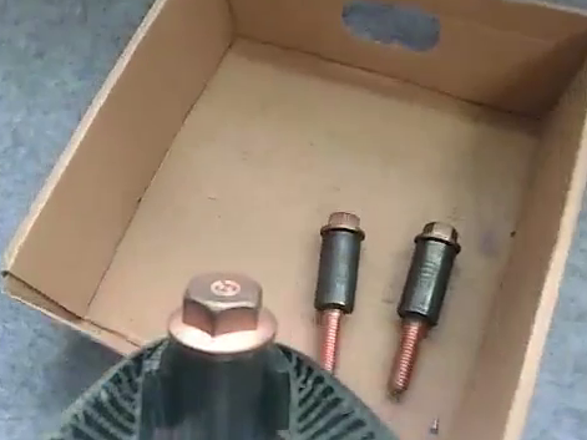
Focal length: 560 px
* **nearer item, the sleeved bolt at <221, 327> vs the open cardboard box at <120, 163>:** sleeved bolt
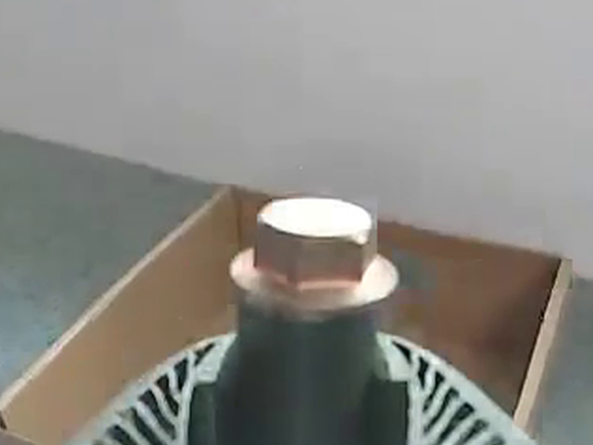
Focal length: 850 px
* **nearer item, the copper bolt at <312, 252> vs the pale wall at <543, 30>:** copper bolt
